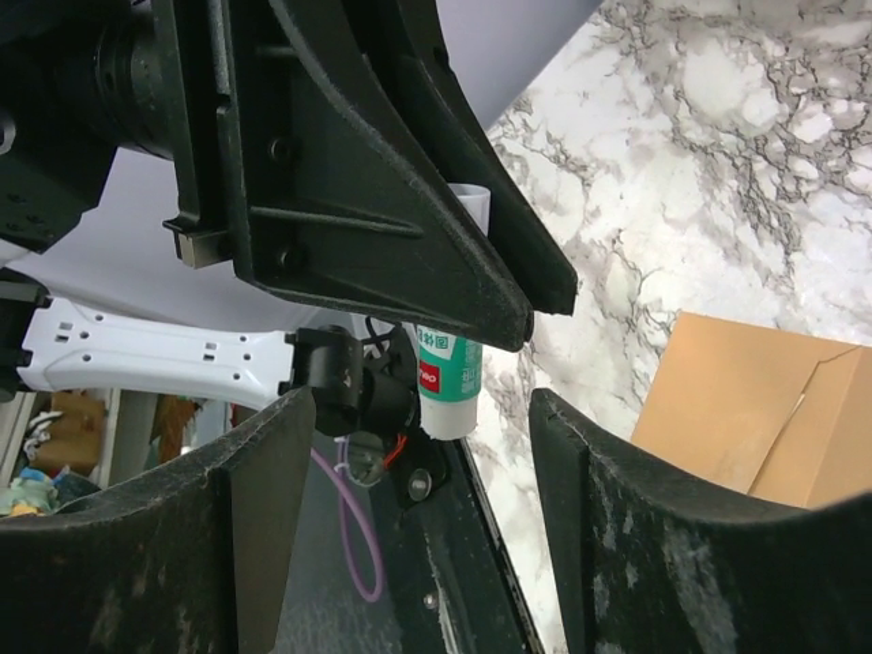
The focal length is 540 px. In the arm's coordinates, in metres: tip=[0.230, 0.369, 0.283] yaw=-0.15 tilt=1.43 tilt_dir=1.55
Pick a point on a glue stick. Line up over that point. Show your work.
Glue stick: pixel (450, 360)
Where the gripper would land: (446, 411)
Gap right in the image ≈ 0.011 m
Gap up in the image ≈ 0.010 m
Image right, in the arm's axes = (cos(yaw), sin(yaw)) = (cos(-0.15), sin(-0.15)) = (0.989, -0.149)
Image up, in the arm's axes = (-sin(yaw), cos(yaw)) = (0.149, 0.989)
Move = gap right * image right + gap up * image up = 0.011 * (0.989, -0.149) + 0.010 * (0.149, 0.989) = (0.012, 0.008) m
Goal = tip + move = (0.230, 0.369) + (0.012, 0.008) = (0.242, 0.377) m
Distance to move = sqrt(0.012^2 + 0.008^2) = 0.014 m
Lined up before the move (within 0.02 m)? 0.014 < 0.02, so yes
